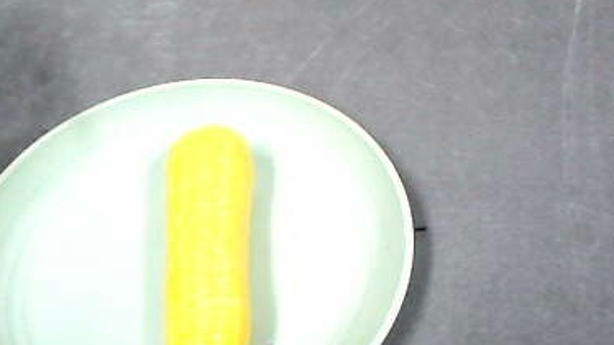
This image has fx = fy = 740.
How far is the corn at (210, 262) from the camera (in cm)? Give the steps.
Physical span ≈ 3.3 cm
Edge pixels: (166, 262), (247, 262)
Span in pixels = 247 - 166 = 81 px
Depth = focal length · physical span / span in pixels = 740 · 3.3 / 81 = 30.1 cm
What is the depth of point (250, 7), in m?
0.455
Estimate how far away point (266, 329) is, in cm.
31.3
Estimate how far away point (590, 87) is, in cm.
37.6
